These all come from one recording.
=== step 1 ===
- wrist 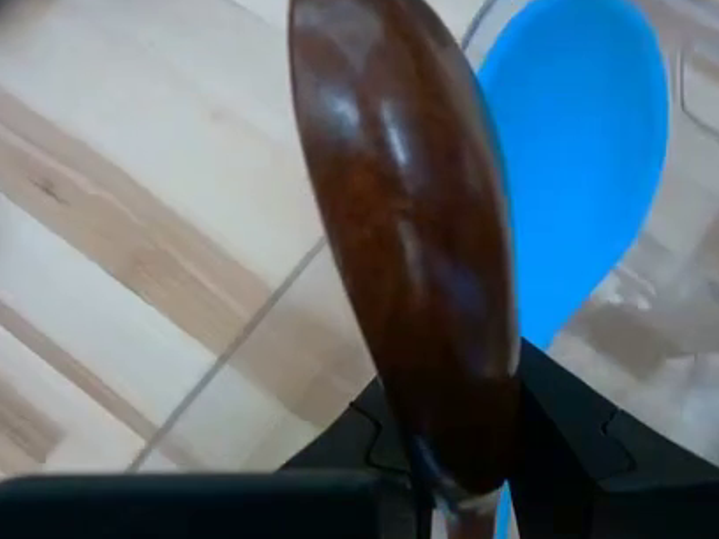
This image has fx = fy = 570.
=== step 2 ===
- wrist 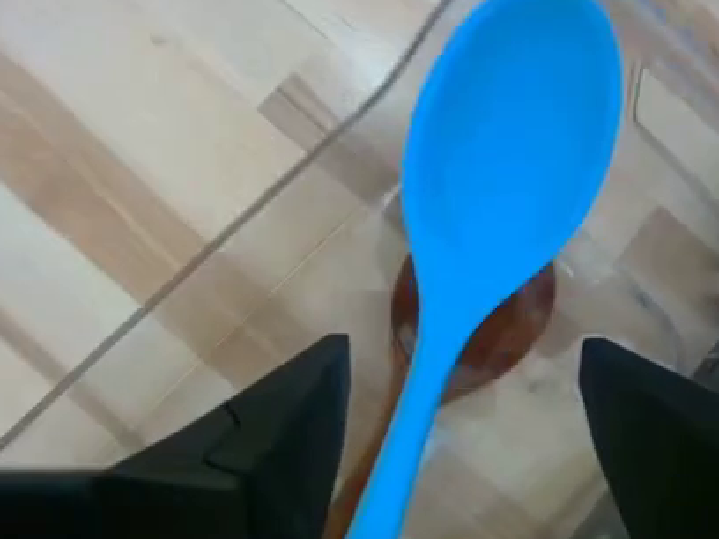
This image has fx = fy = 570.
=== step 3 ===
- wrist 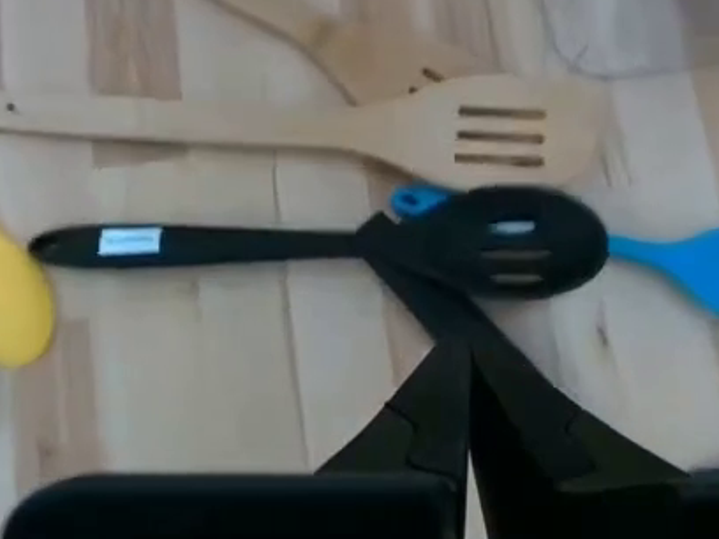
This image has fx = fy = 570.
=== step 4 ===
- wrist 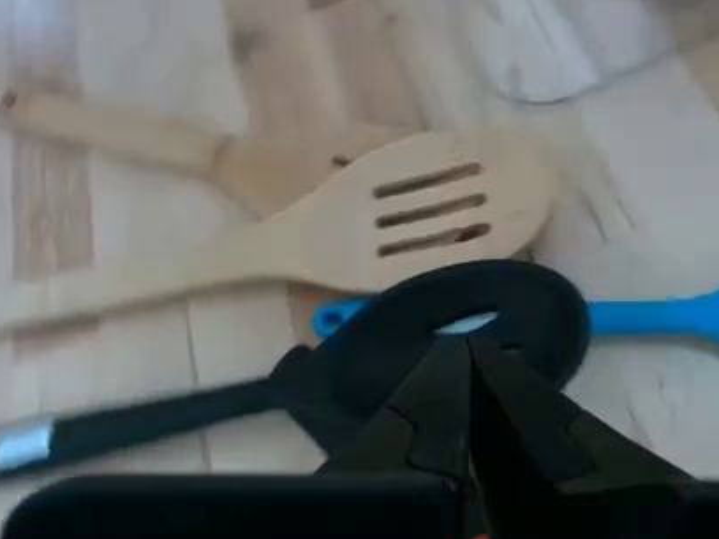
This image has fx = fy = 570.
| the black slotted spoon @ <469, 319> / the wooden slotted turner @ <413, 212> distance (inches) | 2.0 |
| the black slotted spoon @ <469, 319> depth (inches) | 6.8 |
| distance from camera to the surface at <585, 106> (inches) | 8.3 |
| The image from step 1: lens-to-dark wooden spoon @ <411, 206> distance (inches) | 2.3 |
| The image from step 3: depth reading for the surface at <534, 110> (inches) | 10.5 |
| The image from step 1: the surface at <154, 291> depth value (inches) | 10.0 |
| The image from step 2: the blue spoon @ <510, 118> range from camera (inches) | 6.1 |
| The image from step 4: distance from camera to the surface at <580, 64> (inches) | 8.6 |
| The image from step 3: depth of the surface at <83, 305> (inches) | 11.3 |
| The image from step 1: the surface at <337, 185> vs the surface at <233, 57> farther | surface at <233, 57> |
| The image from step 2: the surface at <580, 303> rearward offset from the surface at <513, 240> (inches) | 2.9 |
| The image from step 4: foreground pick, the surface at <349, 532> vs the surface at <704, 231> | surface at <349, 532> |
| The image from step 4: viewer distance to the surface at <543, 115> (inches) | 8.5 |
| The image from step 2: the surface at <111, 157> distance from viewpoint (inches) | 9.5 |
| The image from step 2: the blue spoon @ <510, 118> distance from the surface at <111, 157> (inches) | 6.6 |
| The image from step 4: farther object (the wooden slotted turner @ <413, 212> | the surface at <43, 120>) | surface at <43, 120> |
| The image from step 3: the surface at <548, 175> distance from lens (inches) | 10.3 |
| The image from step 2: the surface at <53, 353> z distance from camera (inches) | 9.3 |
